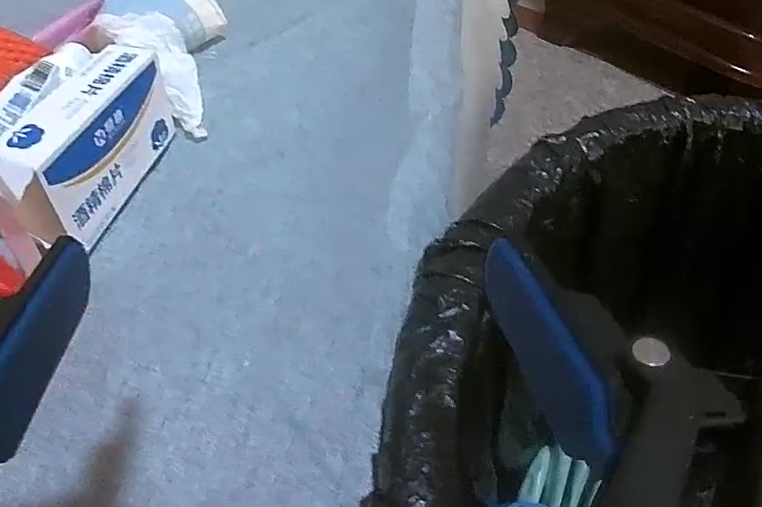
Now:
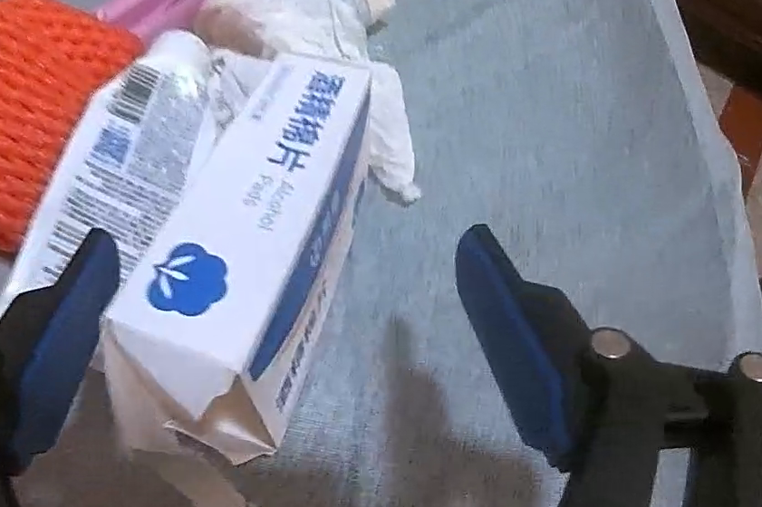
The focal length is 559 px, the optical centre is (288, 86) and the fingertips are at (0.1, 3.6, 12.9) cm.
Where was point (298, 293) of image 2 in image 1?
[85, 153]
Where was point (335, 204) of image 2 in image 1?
[120, 118]
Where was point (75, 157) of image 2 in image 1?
out of view
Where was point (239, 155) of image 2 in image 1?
[67, 90]
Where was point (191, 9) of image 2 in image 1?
[87, 31]
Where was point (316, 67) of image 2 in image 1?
[126, 51]
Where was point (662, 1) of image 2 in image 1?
[430, 0]
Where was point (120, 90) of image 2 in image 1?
[30, 74]
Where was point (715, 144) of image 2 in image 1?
[426, 91]
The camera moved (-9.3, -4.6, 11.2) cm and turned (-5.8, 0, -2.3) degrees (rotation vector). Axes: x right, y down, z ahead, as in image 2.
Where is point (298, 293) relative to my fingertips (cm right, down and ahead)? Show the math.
Match in image 1: (85, 153)
Lens distortion: too large to triangulate
Estimated depth ~ 12.2 cm
Right of the camera ~ 0.2 cm
Down from the camera ~ 4.8 cm
From the fingertips = (right, down, depth) - fingertips = (0.2, 4.8, 12.2) - (0.1, 3.6, 12.9) = (0.1, 1.2, -0.7) cm
Would closing now pinch that exact spot? yes
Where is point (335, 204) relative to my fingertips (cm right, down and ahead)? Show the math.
Match in image 1: (120, 118)
Lens distortion: small
With the camera's turn undone = (120, 118) rotated by (5.8, 0, 2.3) degrees = (120, 55)
Parallax in x = 120 - 335 = -215 px
Pixels from centre = 120 - 288 = -168 px
Depth = (focal length * move right - pixels from centre * move ahead) / parallax = (559 * (-9.3) - (-168) * 11.2) / (-215) = (-5198.7 - (-1881.6)) / (-215) = -3317.1 / (-215) = 15.4 cm
Right of the camera = (x - centre x) * depth / focal length = (335 - 288) * 15.4 / 559 = 1.3 cm
Down from the camera = (y - centre y) * depth / focal length = (204 - 86) * 15.4 / 559 = 3.3 cm
From the fingertips = (right, down, depth) - fingertips = (1.3, 3.3, 15.4) - (0.1, 3.6, 12.9) = (1.2, -0.3, 2.5) cm
Would closing now pinch that exact spot? no
